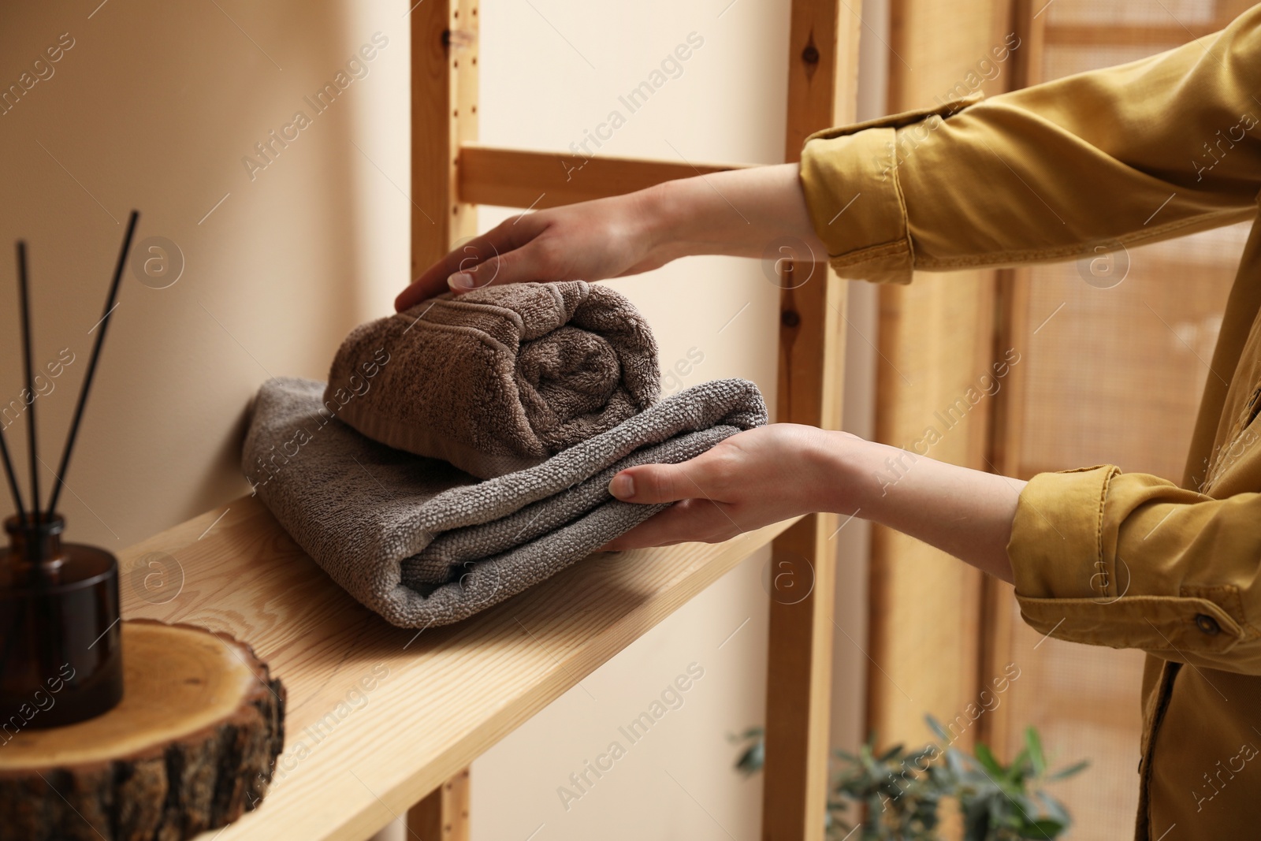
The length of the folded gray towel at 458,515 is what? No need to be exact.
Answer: 301 millimetres
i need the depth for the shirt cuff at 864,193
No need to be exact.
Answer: 1116 millimetres
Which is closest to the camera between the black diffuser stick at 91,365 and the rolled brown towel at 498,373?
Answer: The black diffuser stick
